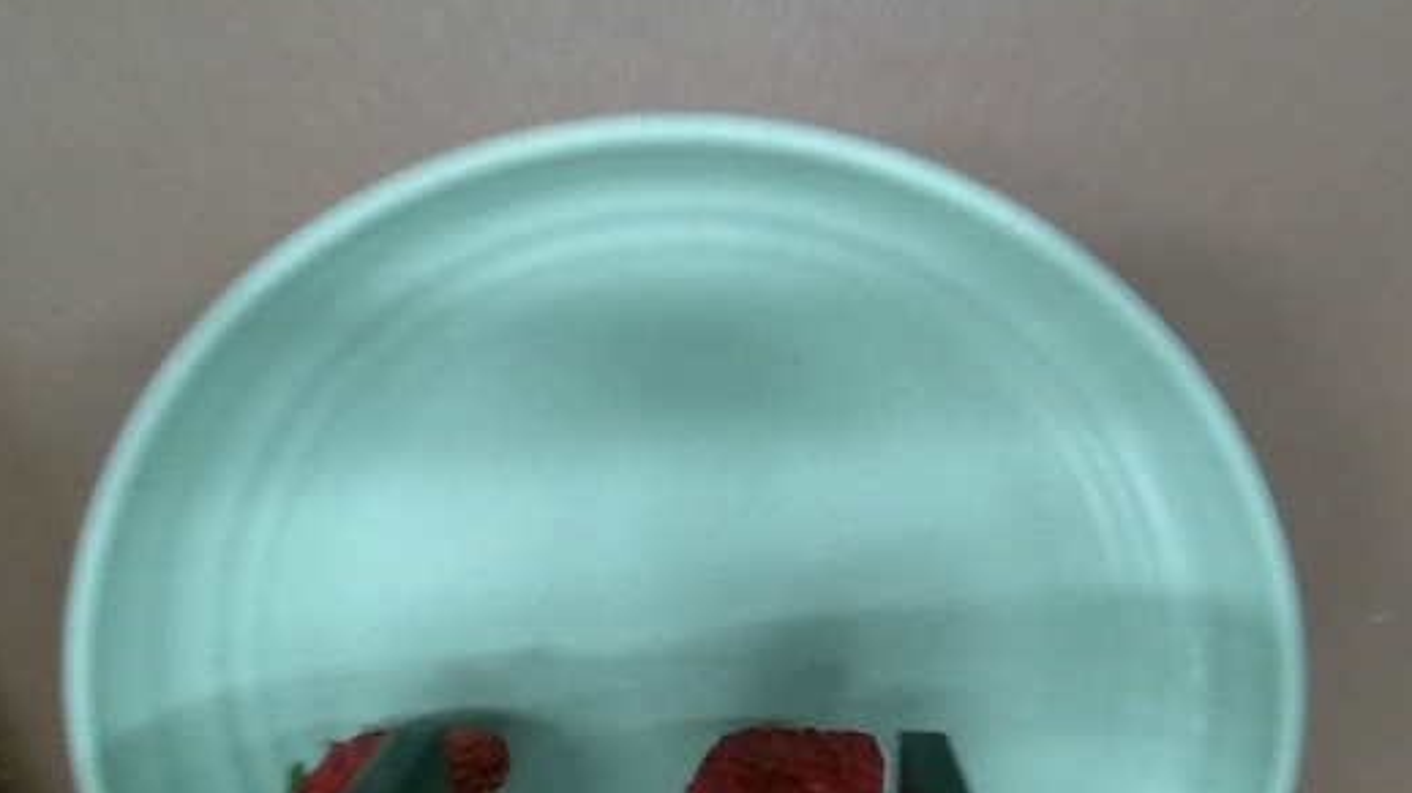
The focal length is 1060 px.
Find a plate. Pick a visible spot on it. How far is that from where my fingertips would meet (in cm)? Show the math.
Where the fingertips would meet: at (670, 776), depth ≈ 16.4 cm
Plate: at (671, 230), depth ≈ 17.0 cm
Forward = object depth − fingertip depth = 17.0 − 16.4 = 0.6 cm
Right of the fingertips ≈ 0.0 cm
Down from the fingertips ≈ -8.6 cm
Distance = √(forward² + right² + down²) = √(0.6² + 0.0² + (-8.6)²) = 8.6 cm
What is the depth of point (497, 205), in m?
0.161
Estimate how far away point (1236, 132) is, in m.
0.175
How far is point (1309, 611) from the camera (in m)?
0.193
